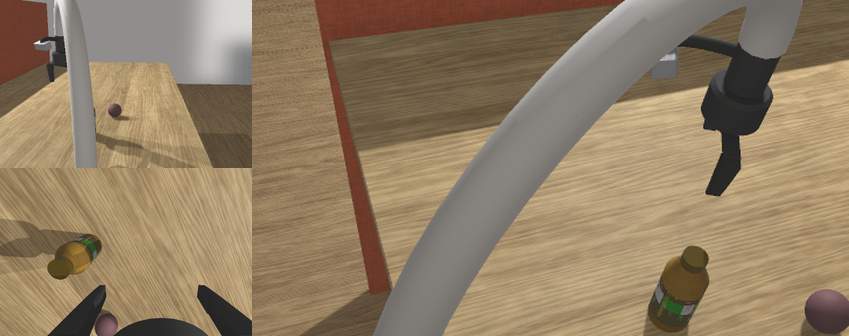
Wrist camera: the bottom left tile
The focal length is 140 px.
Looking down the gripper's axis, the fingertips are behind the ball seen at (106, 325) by 11.4 cm.
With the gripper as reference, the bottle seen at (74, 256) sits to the left.
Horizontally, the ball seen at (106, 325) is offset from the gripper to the left.
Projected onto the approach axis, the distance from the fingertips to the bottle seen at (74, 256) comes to 5.6 cm.
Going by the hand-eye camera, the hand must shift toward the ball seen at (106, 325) down.
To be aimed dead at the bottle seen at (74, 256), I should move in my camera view up.
